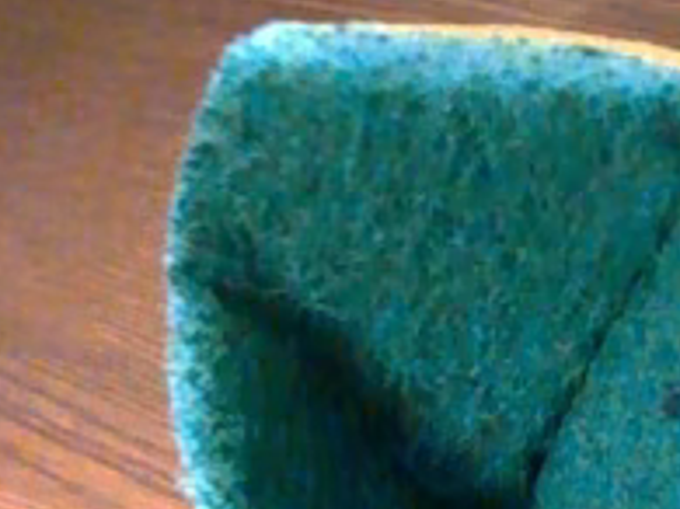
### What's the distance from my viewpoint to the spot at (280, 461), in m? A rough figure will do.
About 0.07 m

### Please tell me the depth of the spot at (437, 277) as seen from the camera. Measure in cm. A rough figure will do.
About 7 cm

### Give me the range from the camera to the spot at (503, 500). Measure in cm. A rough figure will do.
About 7 cm

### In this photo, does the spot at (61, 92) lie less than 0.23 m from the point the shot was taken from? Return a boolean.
False

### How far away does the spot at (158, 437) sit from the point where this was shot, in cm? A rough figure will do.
About 36 cm

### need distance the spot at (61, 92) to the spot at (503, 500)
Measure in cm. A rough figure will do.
About 37 cm

